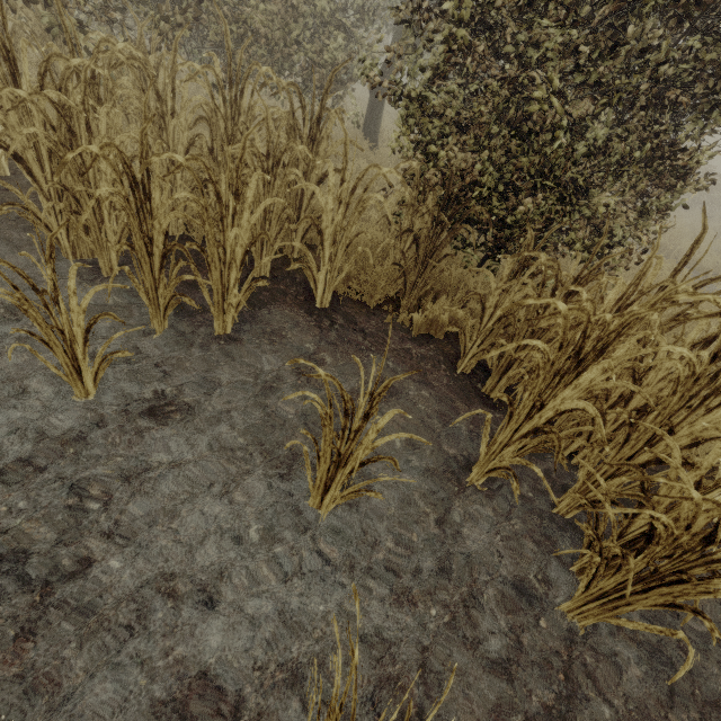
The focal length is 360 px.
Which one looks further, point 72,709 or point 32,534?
point 32,534

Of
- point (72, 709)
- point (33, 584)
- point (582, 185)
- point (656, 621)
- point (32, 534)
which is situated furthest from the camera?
point (582, 185)

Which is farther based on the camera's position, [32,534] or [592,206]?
[592,206]

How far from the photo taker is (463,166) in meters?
3.42

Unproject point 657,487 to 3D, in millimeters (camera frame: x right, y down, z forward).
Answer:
(2654, 1133, 3223)

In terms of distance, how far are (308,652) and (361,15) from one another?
32.1 feet

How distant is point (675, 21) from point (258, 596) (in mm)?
4863

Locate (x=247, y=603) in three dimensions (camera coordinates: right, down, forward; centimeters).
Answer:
(-58, 124, 184)

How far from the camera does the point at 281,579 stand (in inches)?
77.0

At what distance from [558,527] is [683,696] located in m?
0.98

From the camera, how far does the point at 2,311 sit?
9.14 ft

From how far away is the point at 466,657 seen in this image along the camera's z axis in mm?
1910

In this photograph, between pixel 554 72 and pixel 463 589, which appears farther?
pixel 554 72

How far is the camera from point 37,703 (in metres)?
1.42

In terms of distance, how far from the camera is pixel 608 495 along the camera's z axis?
2178 millimetres

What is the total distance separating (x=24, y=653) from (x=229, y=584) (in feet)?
2.68

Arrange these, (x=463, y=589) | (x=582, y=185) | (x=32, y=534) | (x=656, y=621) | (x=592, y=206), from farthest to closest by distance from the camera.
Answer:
(x=582, y=185) > (x=592, y=206) > (x=656, y=621) > (x=463, y=589) > (x=32, y=534)

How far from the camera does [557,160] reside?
8.84ft

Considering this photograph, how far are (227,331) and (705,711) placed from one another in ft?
13.1

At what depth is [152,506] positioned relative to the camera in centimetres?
205

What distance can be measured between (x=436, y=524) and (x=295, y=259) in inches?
136

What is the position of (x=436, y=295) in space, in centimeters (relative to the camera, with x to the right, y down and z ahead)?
(93, -79, 440)

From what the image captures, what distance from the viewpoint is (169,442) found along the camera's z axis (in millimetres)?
2367
